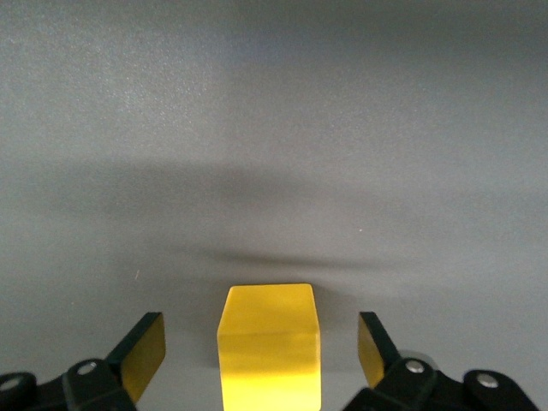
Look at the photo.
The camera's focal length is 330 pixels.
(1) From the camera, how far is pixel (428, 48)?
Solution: approximately 177 millimeters
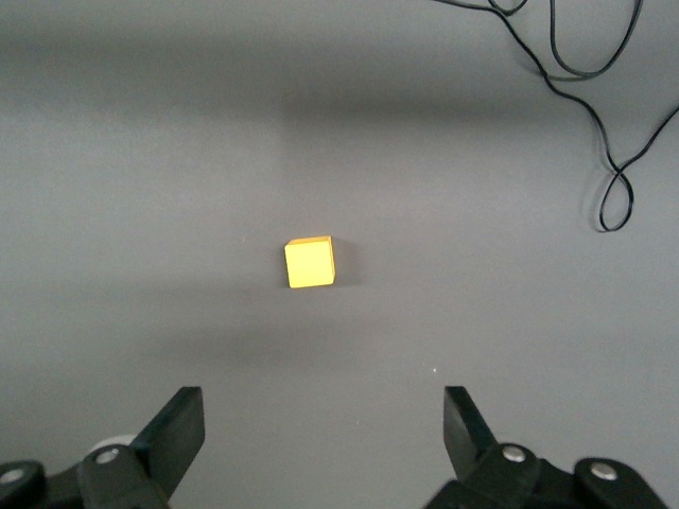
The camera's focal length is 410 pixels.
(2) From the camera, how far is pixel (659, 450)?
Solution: approximately 547 millimeters
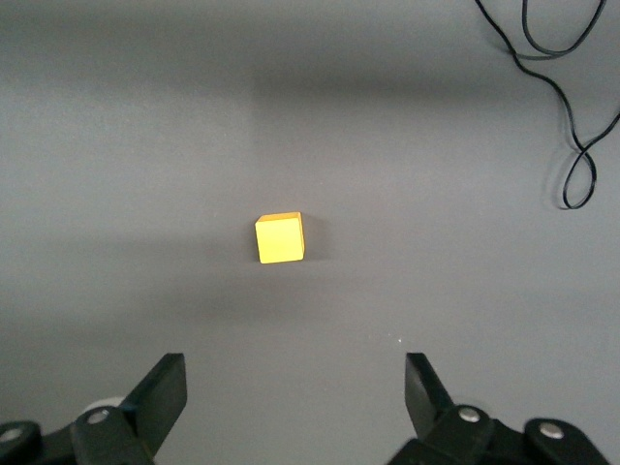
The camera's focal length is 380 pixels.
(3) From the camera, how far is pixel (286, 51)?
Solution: approximately 439 millimeters
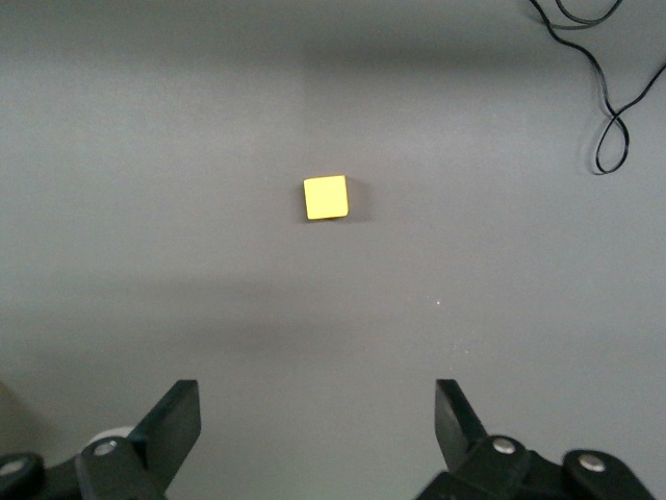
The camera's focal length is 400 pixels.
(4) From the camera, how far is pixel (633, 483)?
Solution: approximately 89 millimeters
